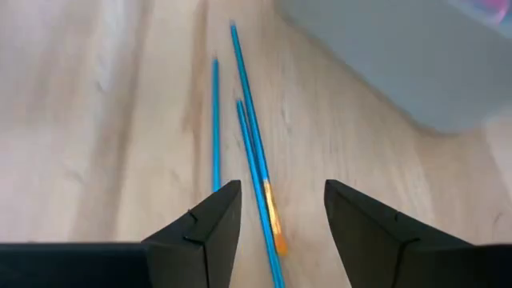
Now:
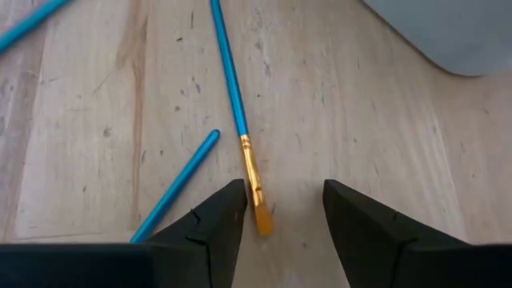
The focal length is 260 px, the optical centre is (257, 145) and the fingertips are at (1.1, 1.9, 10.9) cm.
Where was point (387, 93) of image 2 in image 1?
[381, 147]
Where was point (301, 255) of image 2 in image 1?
[314, 272]
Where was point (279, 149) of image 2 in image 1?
[295, 191]
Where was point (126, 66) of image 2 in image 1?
[188, 130]
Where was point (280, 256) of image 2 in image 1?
[298, 272]
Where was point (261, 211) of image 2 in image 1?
[278, 237]
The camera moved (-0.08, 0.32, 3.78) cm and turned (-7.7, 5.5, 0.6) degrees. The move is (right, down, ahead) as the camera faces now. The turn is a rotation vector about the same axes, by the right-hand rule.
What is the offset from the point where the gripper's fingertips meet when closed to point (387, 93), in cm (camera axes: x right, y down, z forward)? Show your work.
Same point in image 1: (381, 147)
Lens distortion: small
Corrected for the turn = (381, 147) rotated by (7.7, -5.5, -0.6) degrees = (352, 111)
Disparity in x = 352 − 387 = -35 px
Pixels from centre = 352 − 257 = 95 px
Depth = (focal length × move right − pixels from centre × move ahead) / disparity = (260 × (-0.08) − 95 × 3.78) / (-35) = (-20.8 − 359.1) / (-35) = -379.9 / (-35) = 10.9 cm
Right of the camera = (x − centre x) × depth / focal length = (387 − 257) × 10.9 / 260 = 5.5 cm
Down from the camera = (y − centre y) × depth / focal length = (93 − 145) × 10.9 / 260 = -2.2 cm
From the fingertips = (right, down, depth) − fingertips = (5.5, -2.2, 10.9) − (1.1, 1.9, 10.9) = (4.4, -4.1, 0.0) cm
Would the fingertips close on that exact spot? no
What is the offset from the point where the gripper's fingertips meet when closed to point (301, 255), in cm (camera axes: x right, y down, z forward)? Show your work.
Same point in image 1: (314, 272)
Lens distortion: small
Corrected for the turn = (314, 272) rotated by (7.7, -5.5, -0.6) degrees = (287, 229)
Disparity in y = 229 − 255 = -26 px
Pixels from centre = 229 − 145 = 84 px
Depth = (focal length × move down − pixels from centre × move ahead) / disparity = (260 × 0.32 − 84 × 3.78) / (-26) = (83.2 − 317.52) / (-26) = -234.32 / (-26) = 9.0 cm
Right of the camera = (x − centre x) × depth / focal length = (301 − 257) × 9.0 / 260 = 1.5 cm
Down from the camera = (y − centre y) × depth / focal length = (255 − 145) × 9.0 / 260 = 3.8 cm
From the fingertips = (right, down, depth) − fingertips = (1.5, 3.8, 9.0) − (1.1, 1.9, 10.9) = (0.4, 1.9, -1.9) cm
Would the fingertips close on that exact spot? maybe
